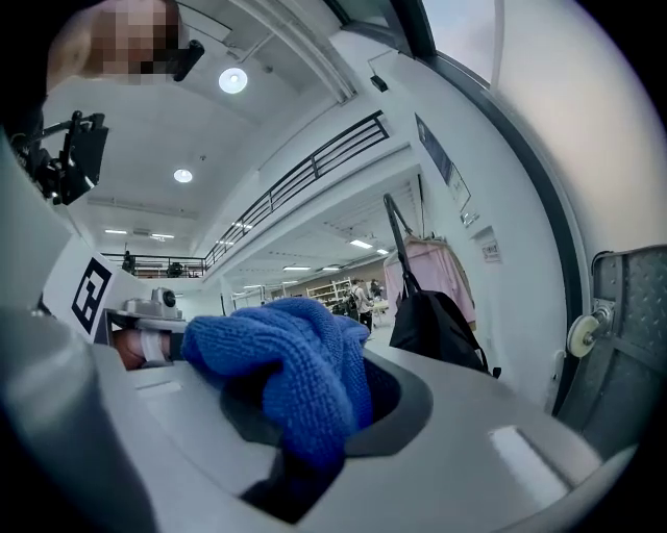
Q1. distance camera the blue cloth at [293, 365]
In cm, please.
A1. 6.1 cm.

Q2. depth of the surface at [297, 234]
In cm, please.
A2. 280.8 cm.

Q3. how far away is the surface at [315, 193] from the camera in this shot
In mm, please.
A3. 2205 mm.

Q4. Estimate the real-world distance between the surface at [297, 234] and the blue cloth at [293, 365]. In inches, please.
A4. 113.5 in.

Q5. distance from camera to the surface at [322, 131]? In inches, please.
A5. 105.0 in.

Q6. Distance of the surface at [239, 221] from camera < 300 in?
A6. Yes.

